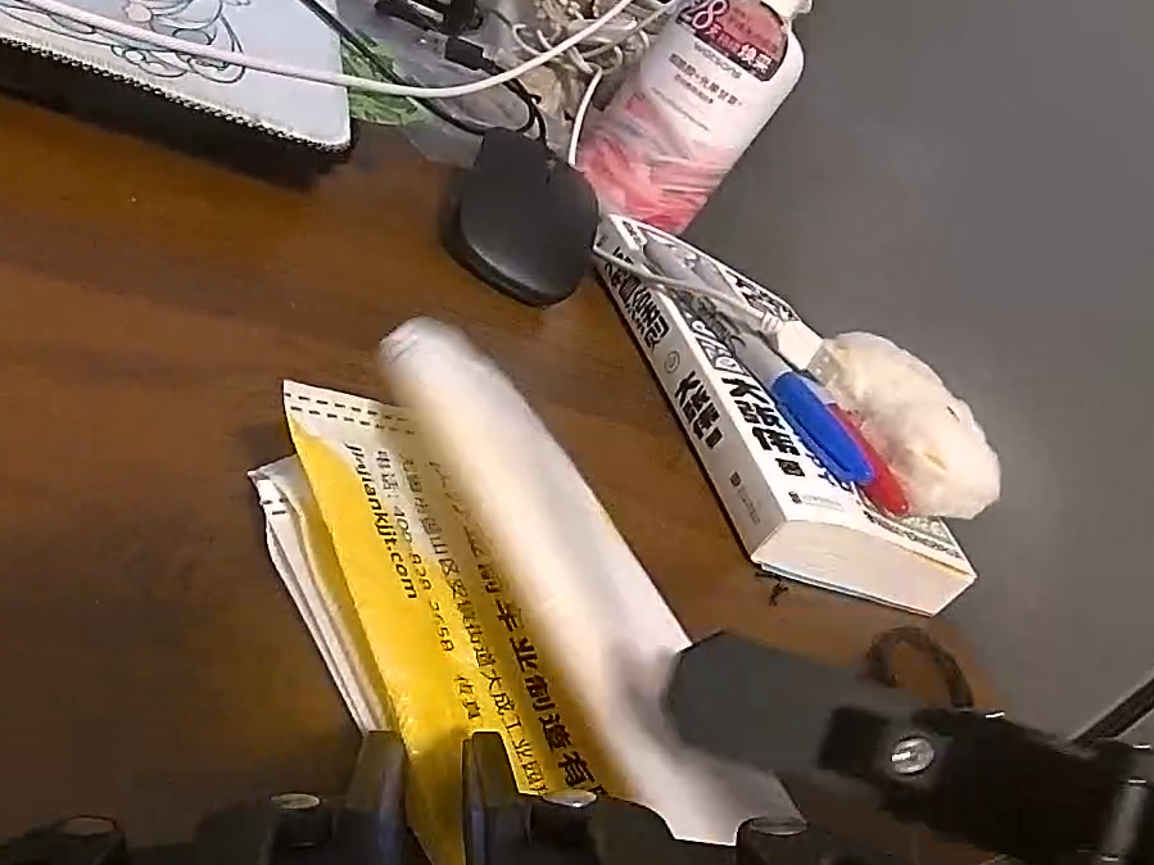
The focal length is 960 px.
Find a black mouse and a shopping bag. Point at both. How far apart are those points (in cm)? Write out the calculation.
Black mouse: pixel (525, 220), depth ≈ 35.4 cm
Shopping bag: pixel (570, 592), depth ≈ 16.8 cm
Gap across the image ≈ 13.2 cm
Depth gap = 35.4 - 16.8 = 18.6 cm
Distance = sqrt(gap across the image^2 + depth gap^2) = sqrt(13.2^2 + 18.6^2) = 22.8 cm
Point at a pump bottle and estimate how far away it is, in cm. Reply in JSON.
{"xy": [711, 91], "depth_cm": 41.9}
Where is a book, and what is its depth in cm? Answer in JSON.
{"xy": [775, 463], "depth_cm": 31.0}
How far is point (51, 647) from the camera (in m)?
0.156
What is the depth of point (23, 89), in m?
0.262
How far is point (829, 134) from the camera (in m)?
0.473
